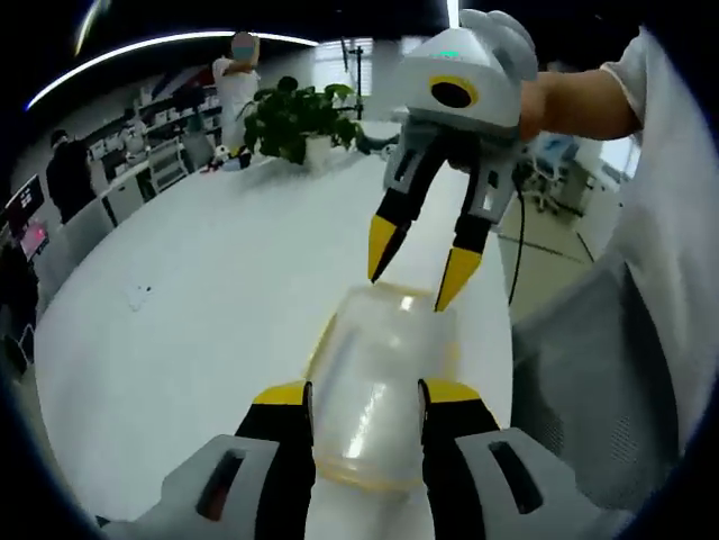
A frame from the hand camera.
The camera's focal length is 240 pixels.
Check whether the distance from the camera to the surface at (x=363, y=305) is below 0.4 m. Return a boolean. True
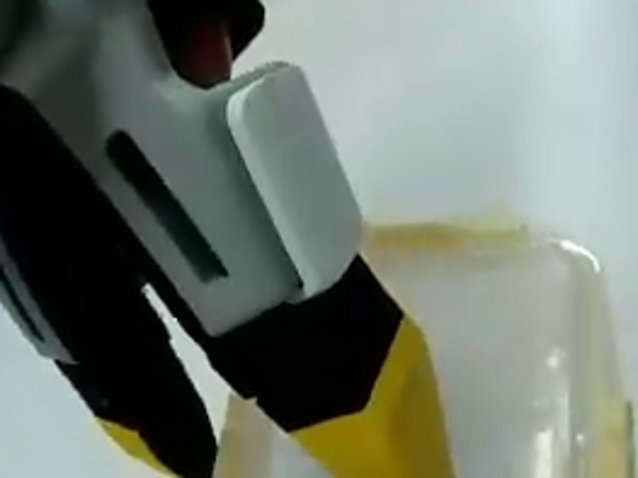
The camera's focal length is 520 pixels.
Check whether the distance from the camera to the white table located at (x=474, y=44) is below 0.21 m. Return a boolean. False
